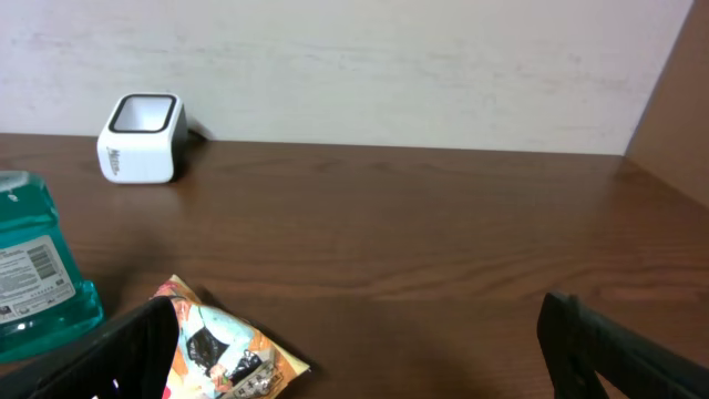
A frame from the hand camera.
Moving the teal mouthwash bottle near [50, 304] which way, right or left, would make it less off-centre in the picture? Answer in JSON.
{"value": "right"}
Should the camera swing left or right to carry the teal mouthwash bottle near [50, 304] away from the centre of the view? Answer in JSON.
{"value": "right"}
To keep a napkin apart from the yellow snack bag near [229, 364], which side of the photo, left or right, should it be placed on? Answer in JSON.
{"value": "right"}
